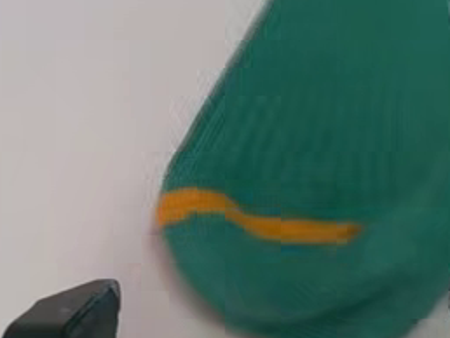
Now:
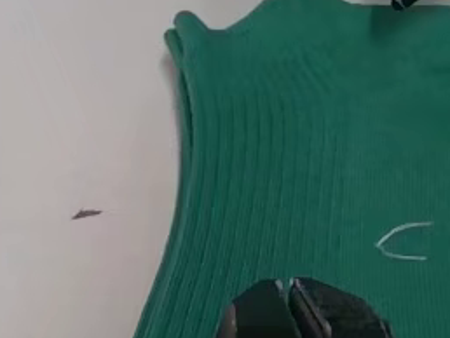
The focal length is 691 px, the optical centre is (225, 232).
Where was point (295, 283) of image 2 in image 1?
on the gripper
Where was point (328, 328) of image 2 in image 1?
on the gripper
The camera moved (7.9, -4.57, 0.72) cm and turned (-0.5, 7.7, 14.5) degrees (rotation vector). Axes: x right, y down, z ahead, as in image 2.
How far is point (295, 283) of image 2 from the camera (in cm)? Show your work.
Same point in image 1: it moves with the camera, so can't triangulate
Depth by eye ~ 8.4 cm
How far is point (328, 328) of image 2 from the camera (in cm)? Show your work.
Same point in image 1: it moves with the camera, so can't triangulate
Depth by eye ~ 7.3 cm
